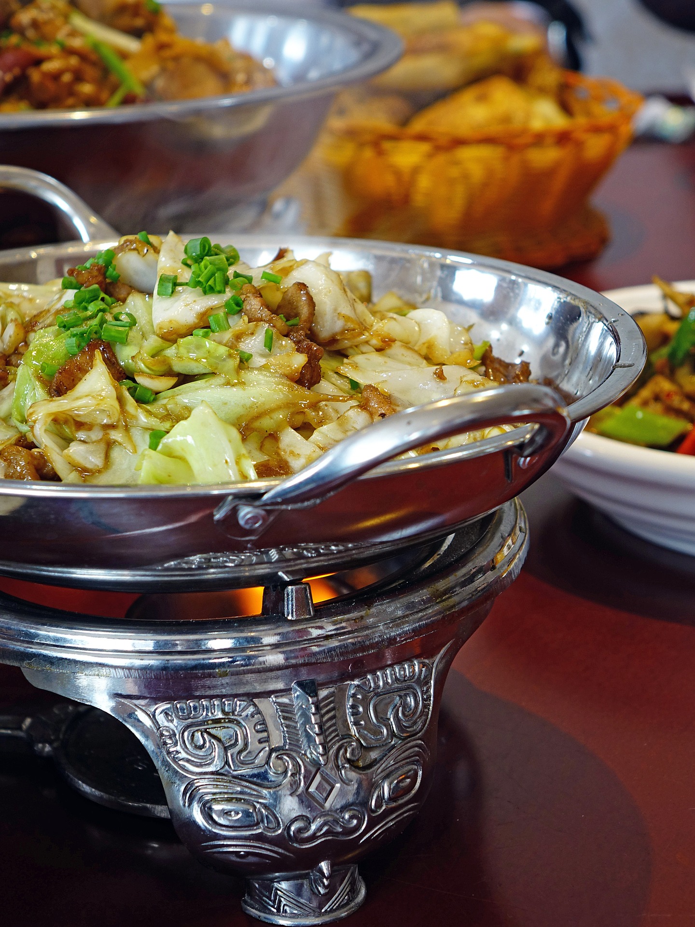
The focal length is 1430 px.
Determine whether the stir-fried cabbage at pixel (198,452) is wider than 6 centimeters. Return a boolean. False
In the real world, how long is the silver metal handle loop at pixel (403,441), in centimeters? 10.5
Let me know the length of the cabbage leaf piece at pixel (240,400). Use centimeters. 6.1
How far apart, point to point, are the stir-fried cabbage at pixel (198,452) and the cabbage leaf piece at pixel (240,400), in centimeters? 3.6
Which sits further from the lens, the silver metal handle loop at pixel (403,441) or the cabbage leaf piece at pixel (240,400)? cabbage leaf piece
